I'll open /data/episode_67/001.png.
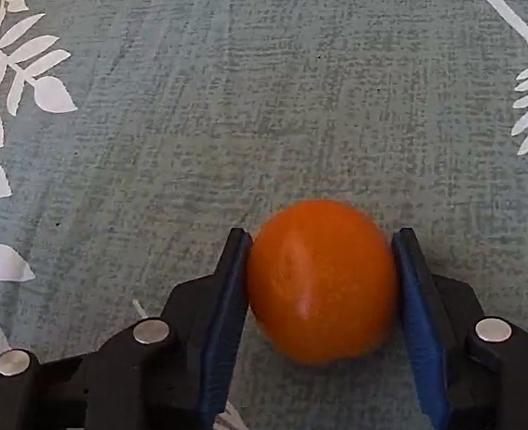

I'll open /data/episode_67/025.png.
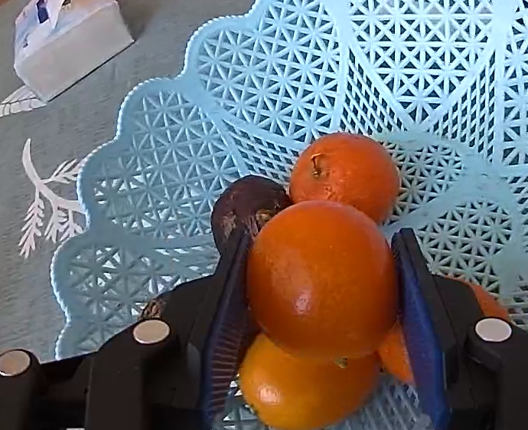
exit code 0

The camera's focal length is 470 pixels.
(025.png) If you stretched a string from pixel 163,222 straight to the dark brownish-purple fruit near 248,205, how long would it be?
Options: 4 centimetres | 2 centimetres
4 centimetres
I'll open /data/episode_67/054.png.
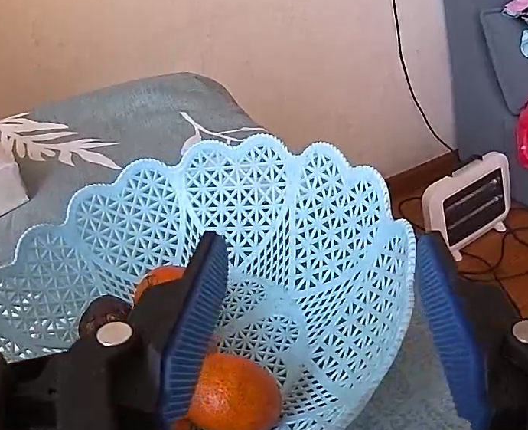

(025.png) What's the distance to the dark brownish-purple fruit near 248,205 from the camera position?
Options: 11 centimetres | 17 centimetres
17 centimetres
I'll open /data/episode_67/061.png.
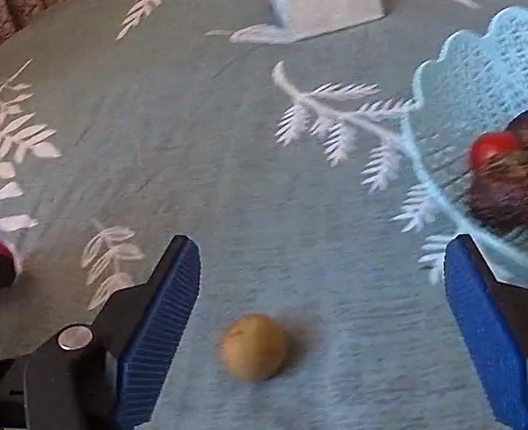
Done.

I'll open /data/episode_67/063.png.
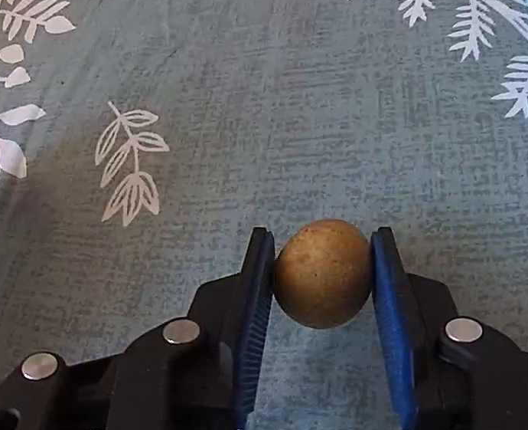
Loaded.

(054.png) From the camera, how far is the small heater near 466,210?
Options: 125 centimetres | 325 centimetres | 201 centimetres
125 centimetres
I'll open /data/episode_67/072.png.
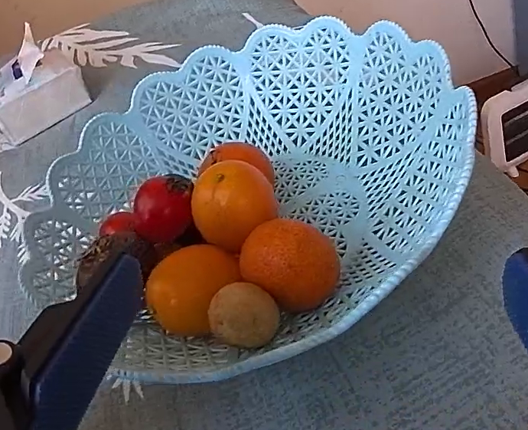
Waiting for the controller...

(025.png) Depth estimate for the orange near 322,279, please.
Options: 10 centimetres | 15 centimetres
10 centimetres
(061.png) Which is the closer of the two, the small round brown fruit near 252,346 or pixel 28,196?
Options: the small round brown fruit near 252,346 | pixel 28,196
the small round brown fruit near 252,346
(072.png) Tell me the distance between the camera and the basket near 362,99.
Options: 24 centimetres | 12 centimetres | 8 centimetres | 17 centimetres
24 centimetres
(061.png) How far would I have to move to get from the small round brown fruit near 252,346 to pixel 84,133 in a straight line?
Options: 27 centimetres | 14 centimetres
27 centimetres
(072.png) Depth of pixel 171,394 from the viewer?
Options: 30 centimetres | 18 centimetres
18 centimetres
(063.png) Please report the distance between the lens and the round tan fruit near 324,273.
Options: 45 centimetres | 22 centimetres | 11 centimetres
11 centimetres
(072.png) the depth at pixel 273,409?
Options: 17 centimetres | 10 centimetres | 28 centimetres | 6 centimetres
17 centimetres
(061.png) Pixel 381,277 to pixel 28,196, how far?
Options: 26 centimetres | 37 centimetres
26 centimetres
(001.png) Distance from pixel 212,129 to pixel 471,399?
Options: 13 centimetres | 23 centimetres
13 centimetres
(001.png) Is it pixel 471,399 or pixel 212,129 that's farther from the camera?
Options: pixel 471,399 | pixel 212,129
pixel 212,129
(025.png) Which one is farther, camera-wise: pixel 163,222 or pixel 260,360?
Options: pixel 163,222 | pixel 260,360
pixel 163,222
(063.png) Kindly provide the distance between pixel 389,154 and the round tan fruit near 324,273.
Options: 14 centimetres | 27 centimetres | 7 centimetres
7 centimetres
